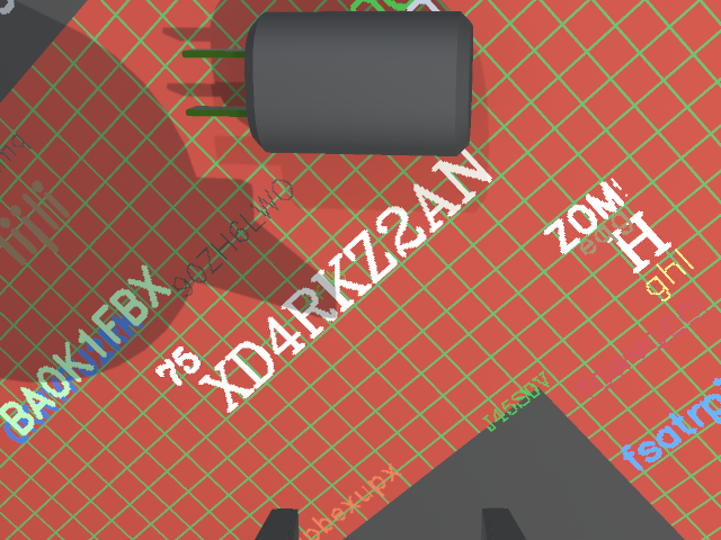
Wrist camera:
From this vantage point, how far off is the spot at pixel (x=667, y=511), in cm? 23.0
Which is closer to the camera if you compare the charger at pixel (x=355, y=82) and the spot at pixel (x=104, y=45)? charger at pixel (x=355, y=82)
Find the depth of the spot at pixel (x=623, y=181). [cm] 20.7
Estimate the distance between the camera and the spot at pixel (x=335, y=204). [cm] 21.9
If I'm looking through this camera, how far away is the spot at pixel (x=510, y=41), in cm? 20.2
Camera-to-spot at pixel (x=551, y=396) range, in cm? 22.6
